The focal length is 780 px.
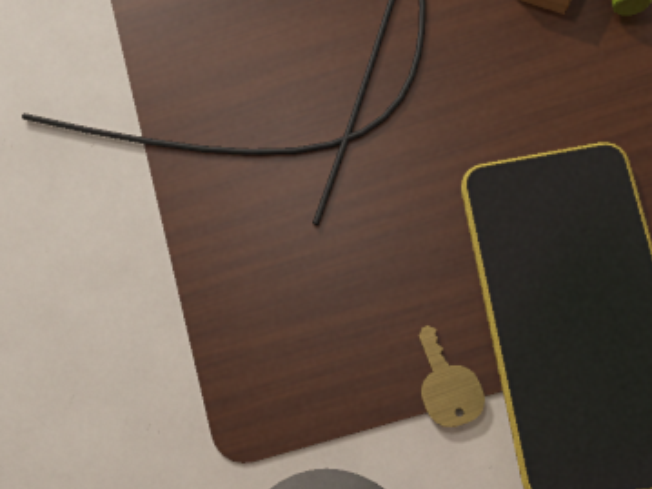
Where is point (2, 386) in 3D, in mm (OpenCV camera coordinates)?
(-164, 72, 385)

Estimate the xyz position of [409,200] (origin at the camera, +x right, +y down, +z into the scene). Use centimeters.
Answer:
(4.1, -2.1, 39.2)

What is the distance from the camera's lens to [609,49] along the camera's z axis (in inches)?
16.01

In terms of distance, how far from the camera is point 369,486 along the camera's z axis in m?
0.249

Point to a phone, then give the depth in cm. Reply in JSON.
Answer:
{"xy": [582, 328], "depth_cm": 35.5}

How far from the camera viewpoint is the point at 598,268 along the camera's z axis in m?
0.363

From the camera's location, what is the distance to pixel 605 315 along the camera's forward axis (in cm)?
35.6

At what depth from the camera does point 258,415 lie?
0.365 metres

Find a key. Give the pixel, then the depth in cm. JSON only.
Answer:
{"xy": [449, 386], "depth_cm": 35.8}

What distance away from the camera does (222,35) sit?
17.12 inches

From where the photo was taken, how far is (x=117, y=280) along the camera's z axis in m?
0.397

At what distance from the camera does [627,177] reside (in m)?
0.376
